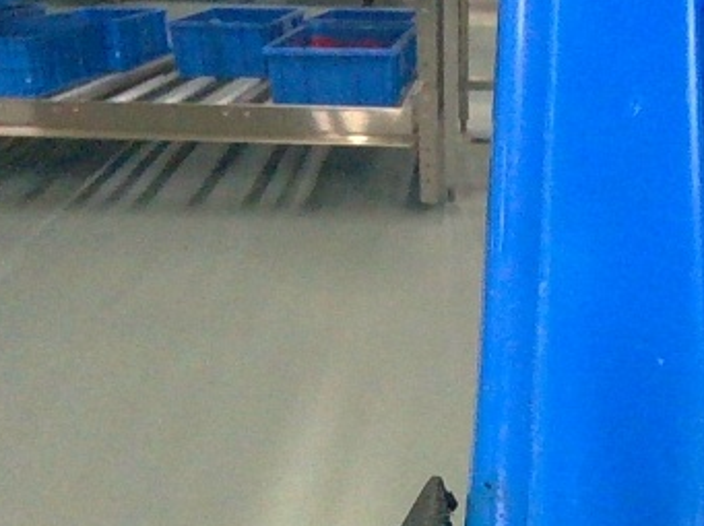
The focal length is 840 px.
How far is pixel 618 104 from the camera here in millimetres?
82

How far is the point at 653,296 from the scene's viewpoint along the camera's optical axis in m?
0.07

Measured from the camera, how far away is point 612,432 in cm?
6.9

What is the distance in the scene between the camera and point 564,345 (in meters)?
0.07

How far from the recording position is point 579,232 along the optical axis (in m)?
0.08

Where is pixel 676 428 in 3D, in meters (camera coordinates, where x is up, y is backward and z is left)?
(-0.014, -0.068, -0.027)

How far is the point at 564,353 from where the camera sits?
7.2cm

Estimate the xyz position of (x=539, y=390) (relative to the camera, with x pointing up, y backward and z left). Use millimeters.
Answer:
(-11, -72, -17)

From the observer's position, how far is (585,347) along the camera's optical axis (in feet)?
0.24

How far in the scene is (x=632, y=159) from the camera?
7.9 centimetres

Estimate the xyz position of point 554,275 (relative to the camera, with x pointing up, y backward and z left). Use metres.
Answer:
(-0.001, -0.075, -0.019)

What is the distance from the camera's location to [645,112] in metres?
0.08
